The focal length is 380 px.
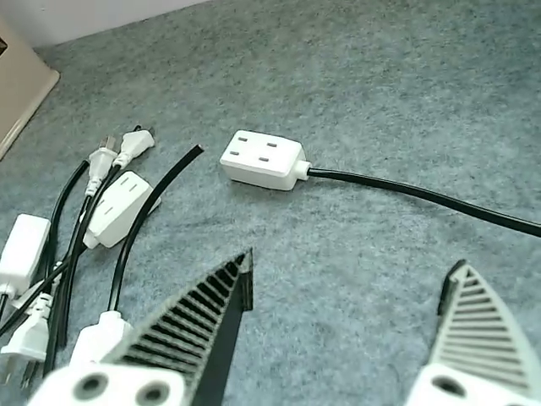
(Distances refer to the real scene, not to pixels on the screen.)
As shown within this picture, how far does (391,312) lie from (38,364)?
0.194 metres

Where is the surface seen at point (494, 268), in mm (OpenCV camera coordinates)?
(105, 32, 175)

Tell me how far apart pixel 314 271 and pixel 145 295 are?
9.8 centimetres

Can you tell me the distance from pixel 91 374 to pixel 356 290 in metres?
0.137

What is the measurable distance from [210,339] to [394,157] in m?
0.172

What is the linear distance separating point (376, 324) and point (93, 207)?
0.187 m

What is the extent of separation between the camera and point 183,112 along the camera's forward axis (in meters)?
0.318

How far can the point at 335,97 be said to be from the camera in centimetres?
27.3

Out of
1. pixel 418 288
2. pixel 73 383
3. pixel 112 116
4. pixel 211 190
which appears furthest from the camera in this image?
pixel 112 116

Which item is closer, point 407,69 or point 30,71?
point 407,69

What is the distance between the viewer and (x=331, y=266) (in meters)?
0.198

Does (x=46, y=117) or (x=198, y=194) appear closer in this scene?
(x=198, y=194)

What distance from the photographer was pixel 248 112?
0.293 metres

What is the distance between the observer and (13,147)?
368mm

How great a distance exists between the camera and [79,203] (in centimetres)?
29.4

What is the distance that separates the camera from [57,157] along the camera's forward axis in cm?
33.7

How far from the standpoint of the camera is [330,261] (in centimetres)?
19.9

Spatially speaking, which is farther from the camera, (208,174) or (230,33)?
(230,33)

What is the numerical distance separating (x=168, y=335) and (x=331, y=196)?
5.90 inches

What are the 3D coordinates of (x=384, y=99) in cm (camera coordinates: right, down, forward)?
(8.1, -6.7, 25.8)

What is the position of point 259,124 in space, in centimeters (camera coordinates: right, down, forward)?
(-0.3, -5.4, 28.1)

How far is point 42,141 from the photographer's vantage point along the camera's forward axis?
1.177 ft

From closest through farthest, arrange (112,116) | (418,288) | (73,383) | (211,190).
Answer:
1. (73,383)
2. (418,288)
3. (211,190)
4. (112,116)
